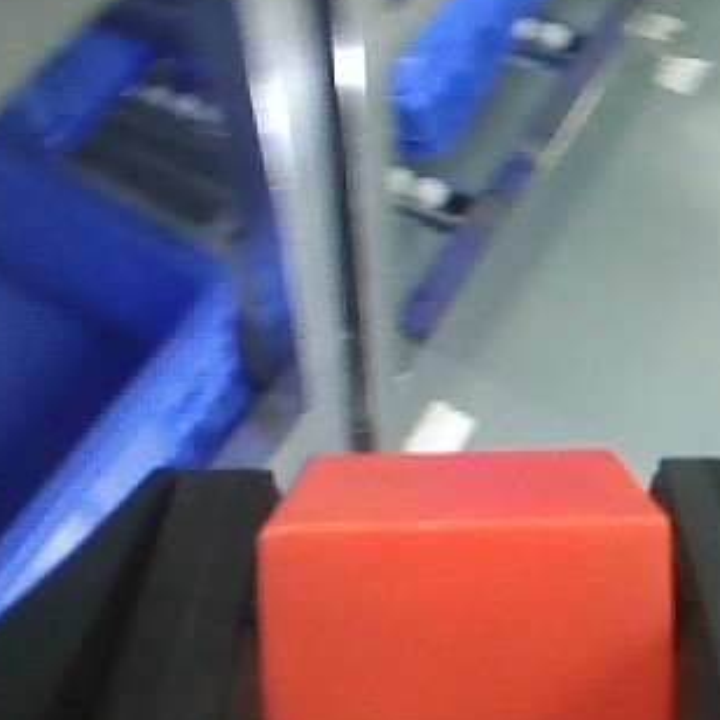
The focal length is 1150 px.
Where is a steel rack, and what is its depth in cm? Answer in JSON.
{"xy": [319, 92], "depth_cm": 64.9}
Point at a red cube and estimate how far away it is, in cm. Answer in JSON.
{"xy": [459, 655], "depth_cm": 9.8}
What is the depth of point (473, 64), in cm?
110.1
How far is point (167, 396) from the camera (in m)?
0.732
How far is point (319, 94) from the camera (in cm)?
65.2
